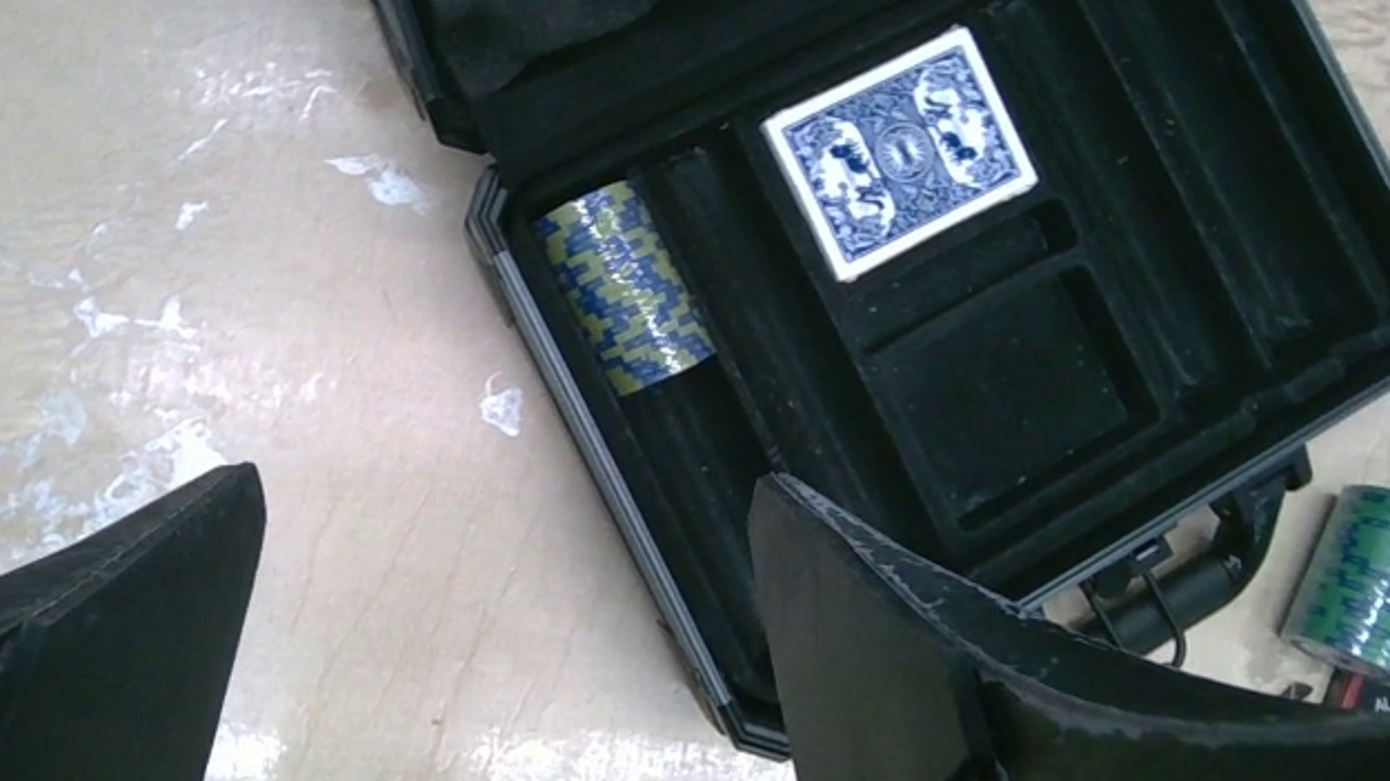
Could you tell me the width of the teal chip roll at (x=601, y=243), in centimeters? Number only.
3.7
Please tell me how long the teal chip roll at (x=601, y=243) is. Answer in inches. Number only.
2.6
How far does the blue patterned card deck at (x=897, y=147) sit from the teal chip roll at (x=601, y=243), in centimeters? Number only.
12.4
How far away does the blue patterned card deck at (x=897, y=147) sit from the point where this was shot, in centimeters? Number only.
35.4
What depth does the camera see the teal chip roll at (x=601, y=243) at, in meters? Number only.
0.316
